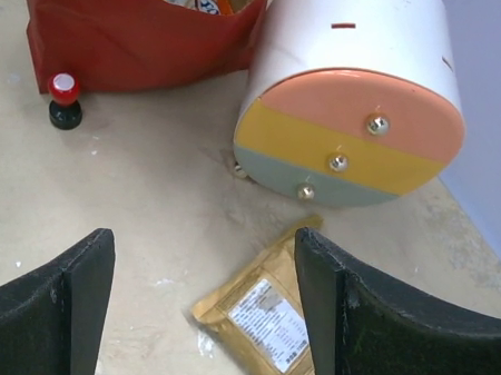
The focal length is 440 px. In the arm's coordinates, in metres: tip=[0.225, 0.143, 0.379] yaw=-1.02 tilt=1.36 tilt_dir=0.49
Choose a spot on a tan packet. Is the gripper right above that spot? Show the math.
Tan packet: pixel (253, 314)
Where the gripper would land: (128, 350)
Error right in the picture ≈ 0.132 m
Error up in the picture ≈ 0.037 m
Picture right, in the arm's axes = (cos(yaw), sin(yaw)) = (cos(-1.02), sin(-1.02)) = (0.523, -0.852)
Picture up, in the arm's axes = (-sin(yaw), cos(yaw)) = (0.852, 0.523)
Move = error right × picture right + error up × picture up = 0.132 × (0.523, -0.852) + 0.037 × (0.852, 0.523) = (0.101, -0.093) m
Target = tip + move = (0.225, 0.143) + (0.101, -0.093) = (0.326, 0.050) m
Distance to move = √(0.101² + (-0.093)²) = 0.137 m
Lined up (within 0.02 m)? 0.137 ≥ 0.02, so no
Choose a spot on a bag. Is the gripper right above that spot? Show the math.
Bag: pixel (100, 27)
Where the gripper would land: (128, 350)
Error right in the picture ≈ -0.061 m
Error up in the picture ≈ 0.294 m
Picture right, in the arm's axes = (cos(yaw), sin(yaw)) = (cos(-1.02), sin(-1.02)) = (0.523, -0.852)
Picture up, in the arm's axes = (-sin(yaw), cos(yaw)) = (0.852, 0.523)
Move = error right × picture right + error up × picture up = -0.061 × (0.523, -0.852) + 0.294 × (0.852, 0.523) = (0.219, 0.206) m
Target = tip + move = (0.225, 0.143) + (0.219, 0.206) = (0.444, 0.349) m
Distance to move = √(0.219² + 0.206²) = 0.301 m
Lined up (within 0.02 m)? 0.301 ≥ 0.02, so no
